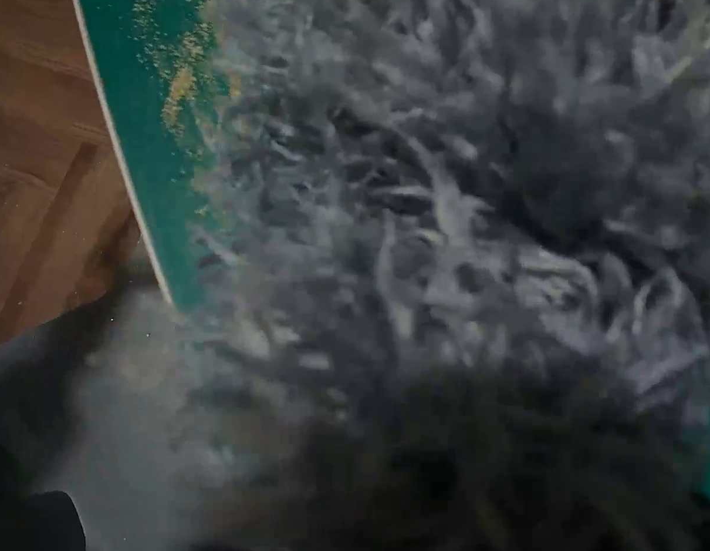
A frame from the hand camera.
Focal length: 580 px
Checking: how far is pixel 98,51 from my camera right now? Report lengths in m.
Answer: About 0.14 meters
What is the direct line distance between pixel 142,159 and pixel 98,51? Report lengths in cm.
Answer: About 3 centimeters
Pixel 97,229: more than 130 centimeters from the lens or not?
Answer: No
